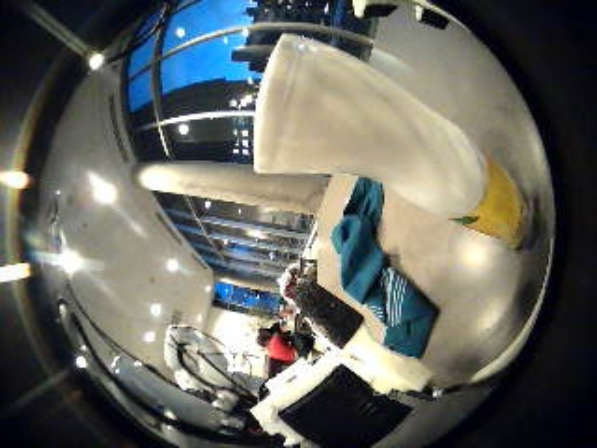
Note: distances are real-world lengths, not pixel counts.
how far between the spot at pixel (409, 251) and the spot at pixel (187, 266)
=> 571.4 cm.
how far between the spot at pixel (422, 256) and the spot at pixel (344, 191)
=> 52.2 cm.
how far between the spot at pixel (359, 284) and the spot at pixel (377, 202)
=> 21.6 cm.
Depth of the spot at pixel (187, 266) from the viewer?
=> 398.3 cm.
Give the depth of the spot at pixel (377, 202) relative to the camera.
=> 34.6 cm.
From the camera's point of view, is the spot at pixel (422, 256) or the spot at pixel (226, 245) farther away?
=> The spot at pixel (226, 245).
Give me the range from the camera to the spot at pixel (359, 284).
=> 27.7 cm.
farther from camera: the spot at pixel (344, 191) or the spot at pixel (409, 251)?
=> The spot at pixel (344, 191).
